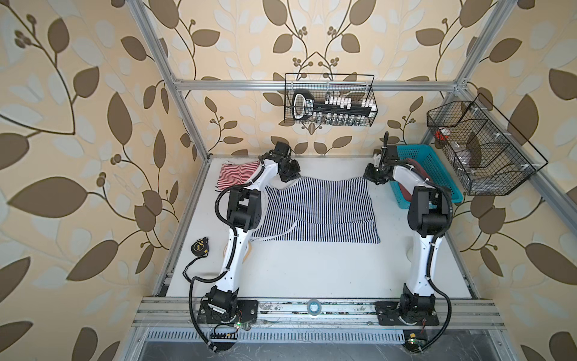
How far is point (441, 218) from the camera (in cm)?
60.2
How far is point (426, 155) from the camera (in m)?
1.135
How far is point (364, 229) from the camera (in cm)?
94.9
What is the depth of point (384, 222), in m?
0.978
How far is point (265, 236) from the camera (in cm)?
92.8
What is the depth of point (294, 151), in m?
1.243
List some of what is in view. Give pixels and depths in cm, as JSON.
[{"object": "red white item in basket", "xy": [445, 132], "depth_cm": 88.5}, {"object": "black handled tool in basket", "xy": [304, 107], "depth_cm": 85.3}]
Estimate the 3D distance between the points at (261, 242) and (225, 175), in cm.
37.3
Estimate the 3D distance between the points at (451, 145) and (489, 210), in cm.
27.1
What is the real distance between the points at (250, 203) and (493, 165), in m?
0.808
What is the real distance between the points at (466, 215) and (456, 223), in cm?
6.7
